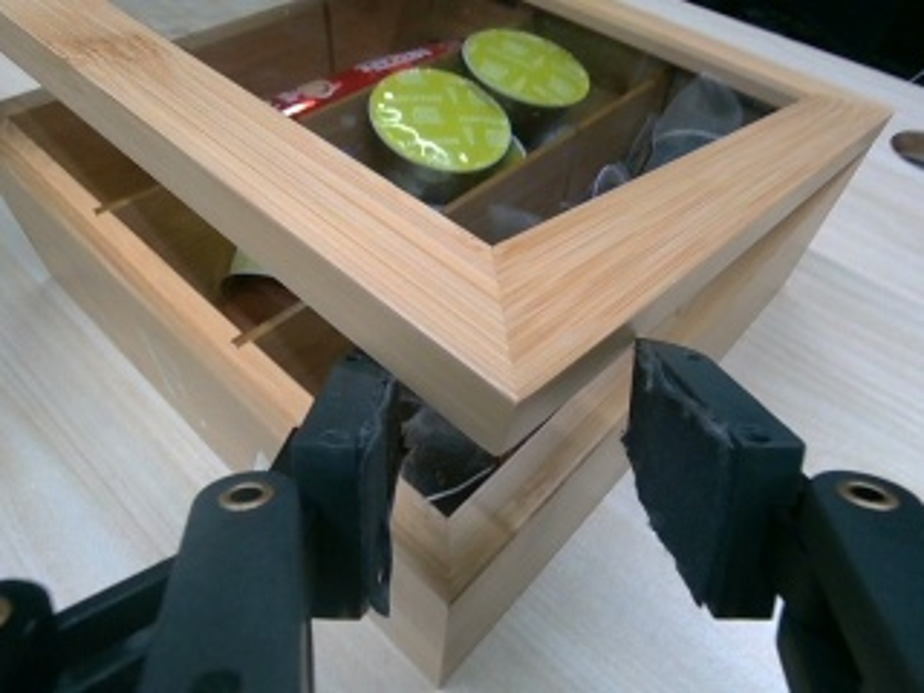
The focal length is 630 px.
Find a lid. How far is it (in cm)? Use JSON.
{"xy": [518, 64], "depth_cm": 25.0}
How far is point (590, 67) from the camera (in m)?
0.270
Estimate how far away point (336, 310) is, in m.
0.095
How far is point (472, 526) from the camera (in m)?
0.123
